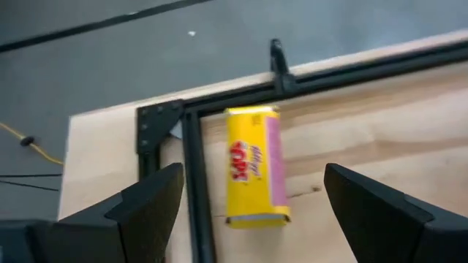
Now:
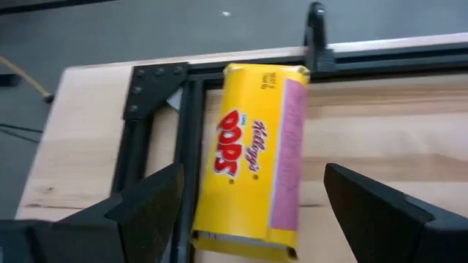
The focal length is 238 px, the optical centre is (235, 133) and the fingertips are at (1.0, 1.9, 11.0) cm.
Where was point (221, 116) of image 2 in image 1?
[228, 144]
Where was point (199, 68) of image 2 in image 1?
[191, 102]
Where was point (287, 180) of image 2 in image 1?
[277, 178]
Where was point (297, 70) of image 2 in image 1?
[272, 110]
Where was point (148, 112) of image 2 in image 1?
[155, 144]
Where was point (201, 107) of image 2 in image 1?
[199, 133]
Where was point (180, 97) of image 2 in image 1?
[181, 128]
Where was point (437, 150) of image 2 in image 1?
[380, 138]
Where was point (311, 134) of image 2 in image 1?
[287, 140]
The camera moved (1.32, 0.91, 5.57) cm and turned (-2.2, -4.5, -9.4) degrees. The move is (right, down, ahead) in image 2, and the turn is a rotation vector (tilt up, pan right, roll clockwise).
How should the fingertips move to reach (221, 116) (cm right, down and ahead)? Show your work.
Same point in image 1: (228, 144)
Lens distortion: small
Corrected for the turn = (228, 144) rotated by (2.2, 4.5, 9.4) degrees = (246, 135)
Shift in x = 246 - 221 = 25 px
Pixels from centre = 246 - 235 = 11 px
Depth = (focal length * move right - pixels from centre * move ahead) / shift = (238 * 1.32 - 11 * 5.57) / 25 = (314.16 - 61.27) / 25 = 252.89 / 25 = 10.1 cm
Right of the camera = (x - centre x) * depth / focal length = (221 - 235) * 10.1 / 238 = -0.6 cm
Down from the camera = (y - centre y) * depth / focal length = (116 - 133) * 10.1 / 238 = -0.7 cm
Offset = (right, down, depth) - fingertips = (-0.6, -0.7, 10.1) - (1.0, 1.9, 11.0) = (-1.6, -2.6, -0.9) cm
If I closed now, would that point be between the fingertips? no
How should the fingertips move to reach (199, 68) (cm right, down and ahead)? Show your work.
Same point in image 1: (191, 102)
Lens distortion: small
Corrected for the turn = (191, 102) rotated by (2.2, 4.5, 9.4) degrees = (216, 88)
Shift in y = 88 - 68 = 20 px
Pixels from centre = 88 - 133 = -45 px
Depth = (focal length * move down - pixels from centre * move ahead) / shift = (238 * 0.91 - (-45) * 5.57) / 20 = (216.58 - (-250.65)) / 20 = 467.23 / 20 = 23.4 cm
Right of the camera = (x - centre x) * depth / focal length = (199 - 235) * 23.4 / 238 = -3.5 cm
Down from the camera = (y - centre y) * depth / focal length = (68 - 133) * 23.4 / 238 = -6.4 cm
Offset = (right, down, depth) - fingertips = (-3.5, -6.4, 23.4) - (1.0, 1.9, 11.0) = (-4.5, -8.3, 12.4) cm
If I closed now, would that point be between the fingertips? no
